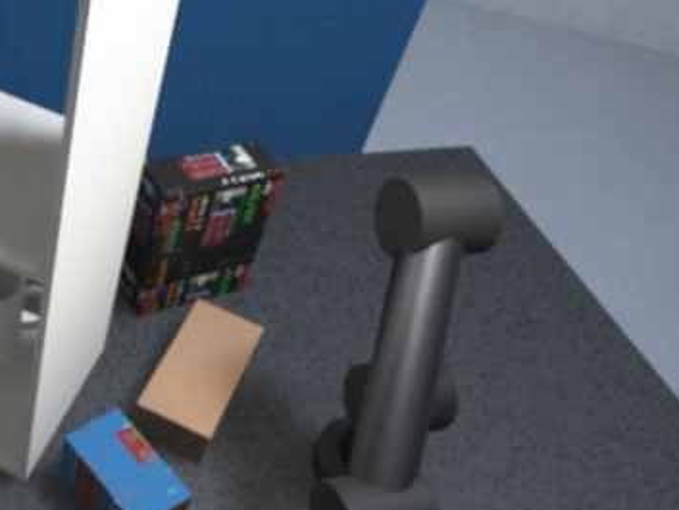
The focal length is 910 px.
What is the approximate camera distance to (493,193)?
2.860ft

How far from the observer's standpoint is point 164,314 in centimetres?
112.4

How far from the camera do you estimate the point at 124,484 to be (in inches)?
33.53

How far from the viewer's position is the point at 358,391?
0.946m

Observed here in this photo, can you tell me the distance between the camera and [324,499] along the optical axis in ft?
2.620

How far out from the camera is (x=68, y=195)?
64.7 centimetres

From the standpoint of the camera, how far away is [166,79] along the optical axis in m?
1.550

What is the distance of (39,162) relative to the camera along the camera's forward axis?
0.793 meters
